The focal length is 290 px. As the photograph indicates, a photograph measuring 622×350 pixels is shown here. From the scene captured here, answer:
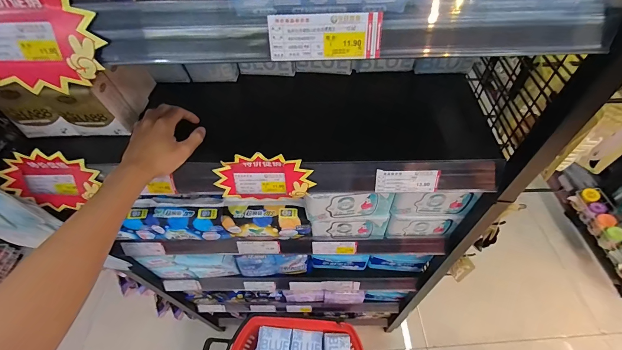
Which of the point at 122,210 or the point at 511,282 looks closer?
the point at 122,210

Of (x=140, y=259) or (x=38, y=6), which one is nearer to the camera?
(x=38, y=6)

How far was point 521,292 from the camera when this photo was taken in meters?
1.613

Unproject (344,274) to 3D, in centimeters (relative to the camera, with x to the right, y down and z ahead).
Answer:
(9.8, 29.0, 84.3)

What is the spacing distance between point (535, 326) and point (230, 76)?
1.951m

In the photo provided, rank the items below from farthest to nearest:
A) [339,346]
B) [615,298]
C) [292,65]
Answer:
[615,298] → [339,346] → [292,65]

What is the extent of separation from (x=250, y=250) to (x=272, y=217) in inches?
5.19

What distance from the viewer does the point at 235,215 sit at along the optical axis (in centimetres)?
57.0

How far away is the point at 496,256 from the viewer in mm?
1721

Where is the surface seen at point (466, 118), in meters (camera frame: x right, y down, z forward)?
(0.299, -0.108, 0.560)

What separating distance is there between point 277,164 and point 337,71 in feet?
0.864

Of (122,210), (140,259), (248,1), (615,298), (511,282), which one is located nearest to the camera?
(248,1)

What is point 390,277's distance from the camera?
86.4 centimetres

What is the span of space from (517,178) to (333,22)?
33.5 centimetres

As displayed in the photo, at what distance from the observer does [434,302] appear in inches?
73.99

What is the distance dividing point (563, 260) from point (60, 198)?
6.557ft

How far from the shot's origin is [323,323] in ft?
3.439

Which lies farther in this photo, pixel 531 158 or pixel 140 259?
pixel 140 259

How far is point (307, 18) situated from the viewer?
0.880 ft

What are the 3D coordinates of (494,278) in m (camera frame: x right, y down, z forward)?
(1.096, 0.622, 1.718)

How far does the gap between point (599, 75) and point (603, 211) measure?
1.475 meters

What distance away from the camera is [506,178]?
42.3 cm

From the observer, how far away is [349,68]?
588 mm
